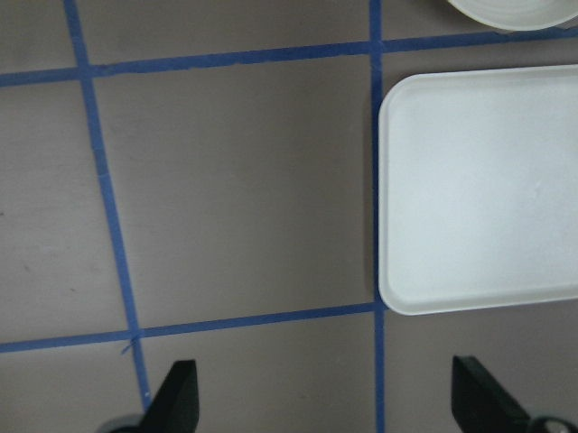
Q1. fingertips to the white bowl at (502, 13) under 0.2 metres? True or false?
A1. false

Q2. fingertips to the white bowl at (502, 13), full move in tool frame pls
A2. right 0.160 metres, up 0.201 metres, forward 0.204 metres

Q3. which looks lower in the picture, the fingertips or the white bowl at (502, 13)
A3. the fingertips

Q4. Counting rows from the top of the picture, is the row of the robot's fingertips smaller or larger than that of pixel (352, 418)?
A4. smaller

